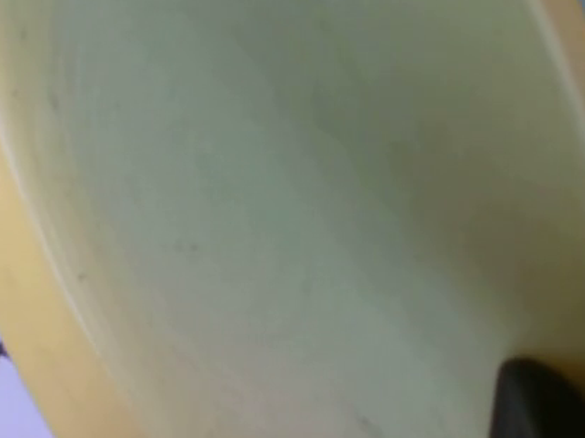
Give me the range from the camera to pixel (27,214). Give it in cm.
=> roughly 22.9 centimetres
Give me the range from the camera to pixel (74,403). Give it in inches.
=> roughly 9.0 inches
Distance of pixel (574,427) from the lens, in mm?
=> roughly 96 millimetres
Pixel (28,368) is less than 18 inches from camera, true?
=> yes
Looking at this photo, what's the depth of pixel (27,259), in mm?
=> roughly 230 millimetres
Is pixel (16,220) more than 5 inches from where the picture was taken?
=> yes
